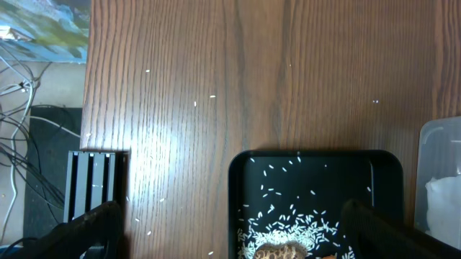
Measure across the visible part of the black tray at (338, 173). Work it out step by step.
Physical size: about 18.9 cm
Edge pixels: (229, 204), (403, 204)
Size in pixels = 403 - 229 = 174 px
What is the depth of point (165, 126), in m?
0.299
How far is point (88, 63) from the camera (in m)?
0.305
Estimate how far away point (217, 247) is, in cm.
29.1
